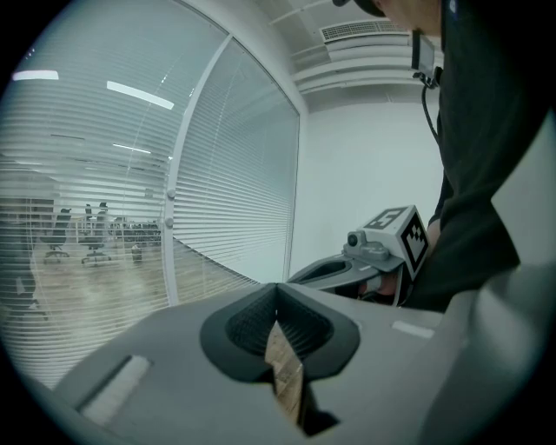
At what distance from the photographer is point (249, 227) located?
2.069ft

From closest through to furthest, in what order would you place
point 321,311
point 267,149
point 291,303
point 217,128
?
point 321,311, point 291,303, point 217,128, point 267,149

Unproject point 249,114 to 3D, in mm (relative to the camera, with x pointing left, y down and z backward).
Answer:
(146, -543, -549)

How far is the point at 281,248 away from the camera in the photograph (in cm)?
88.6

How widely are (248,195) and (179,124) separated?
396 mm

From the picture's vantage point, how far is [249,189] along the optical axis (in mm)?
608

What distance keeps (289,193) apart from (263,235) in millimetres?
386

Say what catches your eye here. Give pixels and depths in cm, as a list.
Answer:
- blinds [234, 200]: 54.2 cm

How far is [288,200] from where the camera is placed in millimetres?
923

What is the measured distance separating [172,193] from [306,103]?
1.453 metres

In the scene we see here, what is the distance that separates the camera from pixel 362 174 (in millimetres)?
830

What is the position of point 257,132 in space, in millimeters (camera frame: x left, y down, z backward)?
(111, -467, -609)

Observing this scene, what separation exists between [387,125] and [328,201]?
2.771 ft

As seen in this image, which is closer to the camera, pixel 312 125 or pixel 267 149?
pixel 267 149

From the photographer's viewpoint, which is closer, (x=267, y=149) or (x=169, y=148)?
(x=169, y=148)

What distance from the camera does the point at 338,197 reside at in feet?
2.931

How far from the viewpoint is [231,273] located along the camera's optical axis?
548 millimetres

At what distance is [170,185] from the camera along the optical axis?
319 millimetres
